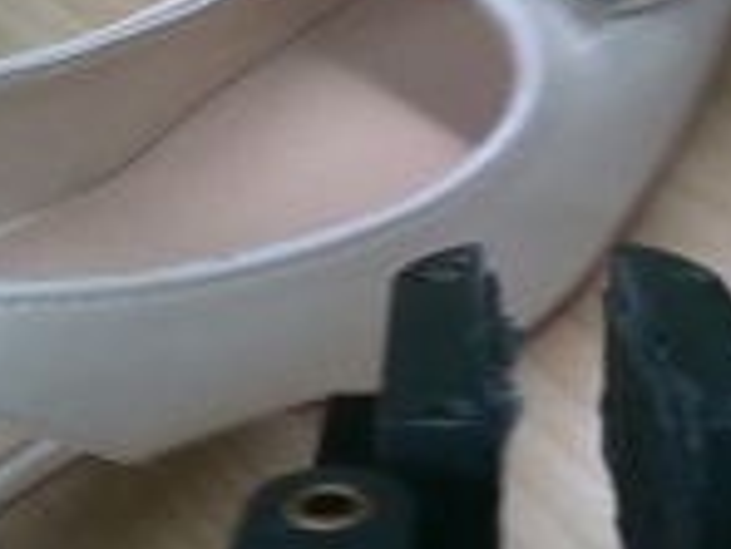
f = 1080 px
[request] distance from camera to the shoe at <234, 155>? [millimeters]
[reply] Looks like 185 mm.
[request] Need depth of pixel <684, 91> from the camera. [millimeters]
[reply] Maybe 155 mm.
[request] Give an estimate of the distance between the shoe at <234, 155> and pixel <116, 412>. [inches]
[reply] roughly 2.5 in
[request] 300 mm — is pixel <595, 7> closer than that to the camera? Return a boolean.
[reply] true
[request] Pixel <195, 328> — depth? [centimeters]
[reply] Around 13.0 cm.
